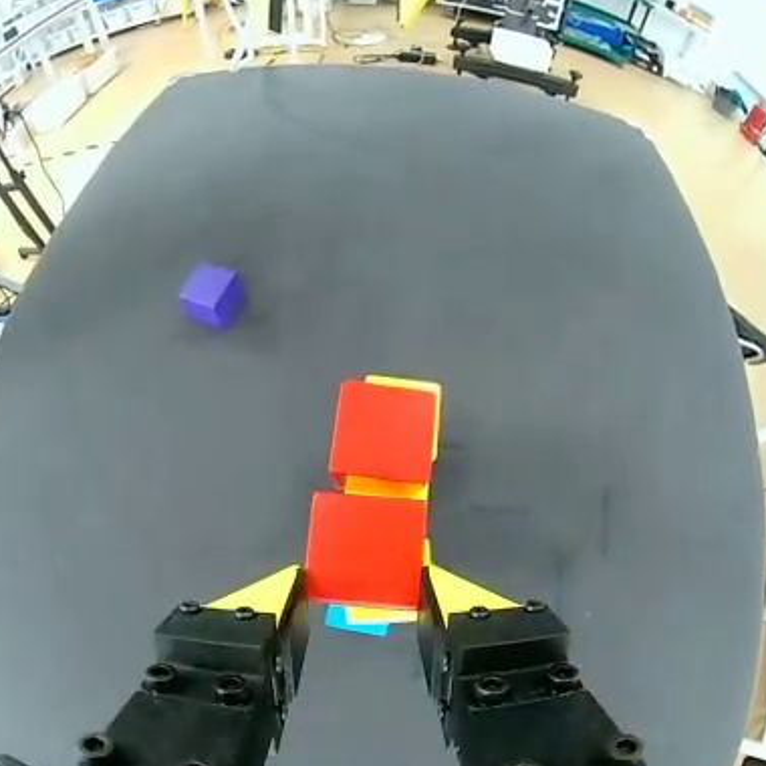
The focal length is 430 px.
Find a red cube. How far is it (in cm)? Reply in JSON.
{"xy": [361, 537], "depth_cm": 10.9}
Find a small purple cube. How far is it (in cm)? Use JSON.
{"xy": [214, 295], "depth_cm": 24.8}
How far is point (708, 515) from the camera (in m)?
0.239
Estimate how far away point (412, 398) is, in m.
0.132
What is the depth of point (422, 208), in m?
0.318
